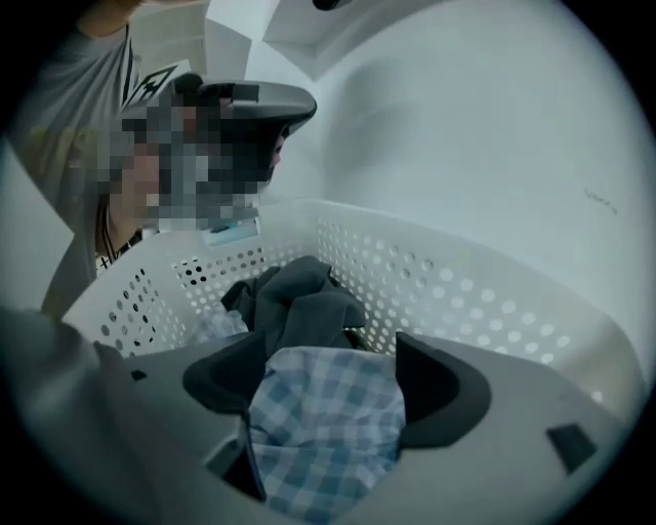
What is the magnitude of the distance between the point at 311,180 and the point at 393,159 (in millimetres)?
238

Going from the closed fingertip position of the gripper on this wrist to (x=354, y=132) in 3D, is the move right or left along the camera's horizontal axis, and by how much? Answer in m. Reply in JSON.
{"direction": "right", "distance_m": 0.076}

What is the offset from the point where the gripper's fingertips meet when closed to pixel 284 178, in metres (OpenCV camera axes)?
(-0.112, -0.278, 0.279)

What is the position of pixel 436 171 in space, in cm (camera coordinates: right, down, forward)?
(23.6, -19.6, 27.0)

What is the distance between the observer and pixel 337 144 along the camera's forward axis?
0.38 m

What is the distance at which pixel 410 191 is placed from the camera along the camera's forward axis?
31.8 centimetres

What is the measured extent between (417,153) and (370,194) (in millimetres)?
151

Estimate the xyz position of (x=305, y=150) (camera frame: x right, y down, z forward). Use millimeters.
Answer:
(-63, -317, 385)

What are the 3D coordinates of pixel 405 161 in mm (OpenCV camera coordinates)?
(179, -232, 301)

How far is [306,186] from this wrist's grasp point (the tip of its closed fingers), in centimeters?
43.1

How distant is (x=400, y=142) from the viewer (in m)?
0.29

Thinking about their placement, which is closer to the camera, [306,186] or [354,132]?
[354,132]

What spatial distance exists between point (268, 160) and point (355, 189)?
303 millimetres

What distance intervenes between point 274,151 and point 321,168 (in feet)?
1.13

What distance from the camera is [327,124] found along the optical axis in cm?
37.2

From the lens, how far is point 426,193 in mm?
298

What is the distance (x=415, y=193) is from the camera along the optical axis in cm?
31.3

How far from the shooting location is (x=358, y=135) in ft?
1.11

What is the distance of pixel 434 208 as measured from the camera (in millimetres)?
299

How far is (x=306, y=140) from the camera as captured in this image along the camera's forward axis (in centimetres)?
37.7

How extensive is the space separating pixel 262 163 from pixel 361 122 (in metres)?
0.35

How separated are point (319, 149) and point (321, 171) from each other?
0.07 metres
